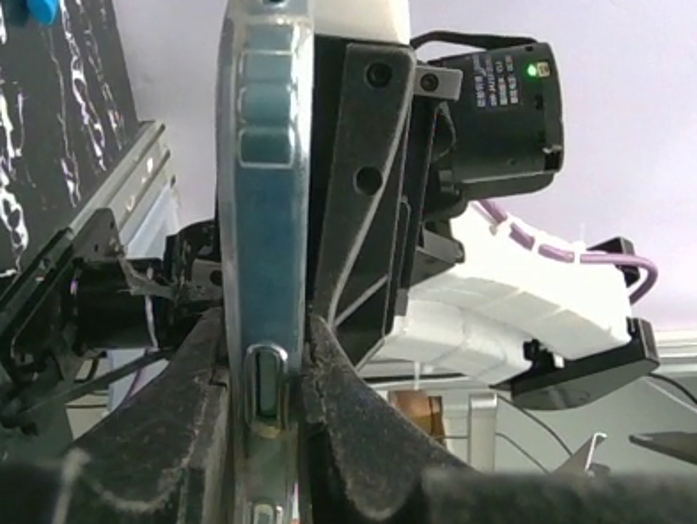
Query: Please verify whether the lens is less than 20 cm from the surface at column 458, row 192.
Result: no
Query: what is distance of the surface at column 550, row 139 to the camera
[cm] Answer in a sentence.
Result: Looking through the camera, the surface at column 550, row 139 is about 31.9 cm away.
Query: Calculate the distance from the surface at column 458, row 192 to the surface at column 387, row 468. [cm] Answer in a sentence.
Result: The direct distance between the surface at column 458, row 192 and the surface at column 387, row 468 works out to 29.2 cm.
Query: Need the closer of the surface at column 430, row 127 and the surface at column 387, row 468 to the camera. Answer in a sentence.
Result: Comparing how far the surface at column 430, row 127 and the surface at column 387, row 468 are from the camera, the nearer is the surface at column 387, row 468.
